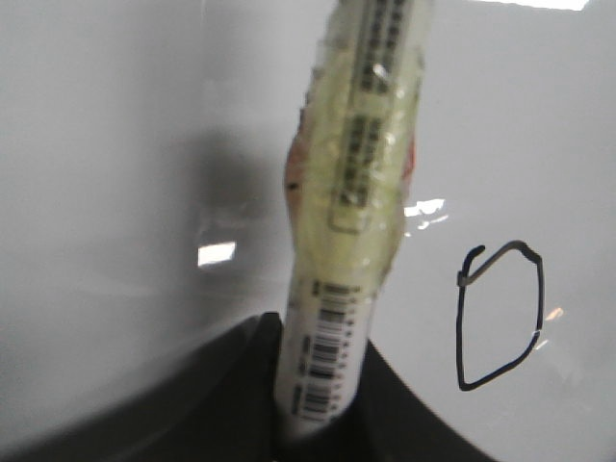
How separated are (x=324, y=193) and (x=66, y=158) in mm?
55

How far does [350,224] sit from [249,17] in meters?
0.06

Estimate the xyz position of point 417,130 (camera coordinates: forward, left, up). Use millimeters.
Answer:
(143, -33, 25)

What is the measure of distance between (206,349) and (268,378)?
4.0cm

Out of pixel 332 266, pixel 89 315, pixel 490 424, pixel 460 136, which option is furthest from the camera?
pixel 490 424

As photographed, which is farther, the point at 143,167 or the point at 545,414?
the point at 545,414

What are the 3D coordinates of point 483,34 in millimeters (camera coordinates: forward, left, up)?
(153, -56, 57)

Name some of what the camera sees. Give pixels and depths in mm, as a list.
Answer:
- marker (357, 192): 74 mm

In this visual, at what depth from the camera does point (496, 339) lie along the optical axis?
177 millimetres

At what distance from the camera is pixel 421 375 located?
0.515ft

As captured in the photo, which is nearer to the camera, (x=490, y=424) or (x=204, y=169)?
(x=204, y=169)

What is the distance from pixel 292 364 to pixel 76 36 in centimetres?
7.4

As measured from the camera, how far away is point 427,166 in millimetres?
148

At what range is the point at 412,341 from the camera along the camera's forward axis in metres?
0.15

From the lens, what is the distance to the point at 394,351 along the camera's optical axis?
0.15m

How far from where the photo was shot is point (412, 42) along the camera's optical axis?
6.9 cm

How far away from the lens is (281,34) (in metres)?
0.12

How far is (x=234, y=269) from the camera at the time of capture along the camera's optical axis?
11.8 centimetres
